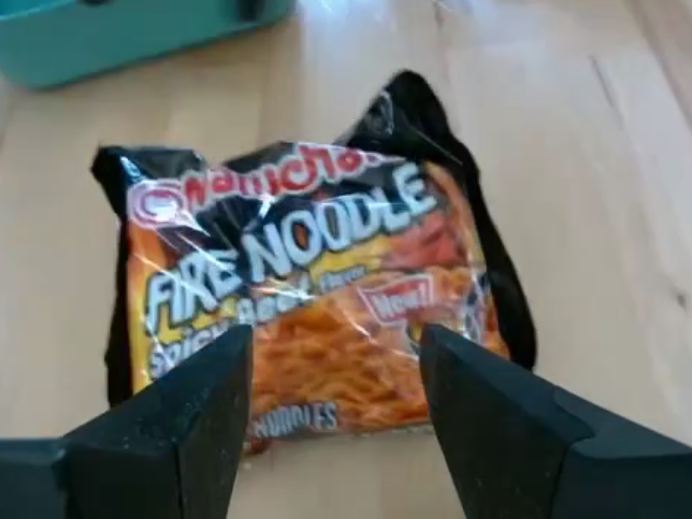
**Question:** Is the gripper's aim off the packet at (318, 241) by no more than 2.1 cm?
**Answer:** Yes.

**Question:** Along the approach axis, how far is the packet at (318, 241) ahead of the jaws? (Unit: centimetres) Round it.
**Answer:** 4 cm.

